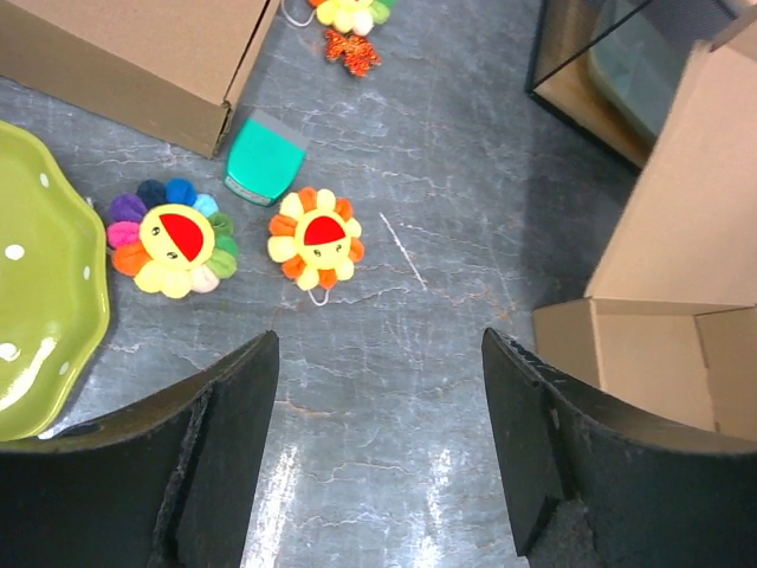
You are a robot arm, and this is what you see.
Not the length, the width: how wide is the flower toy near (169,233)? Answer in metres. That'd be about 0.066 metres.
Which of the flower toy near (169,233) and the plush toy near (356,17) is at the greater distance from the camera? the plush toy
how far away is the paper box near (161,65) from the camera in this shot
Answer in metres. The camera is 0.229 metres from the paper box near (161,65).
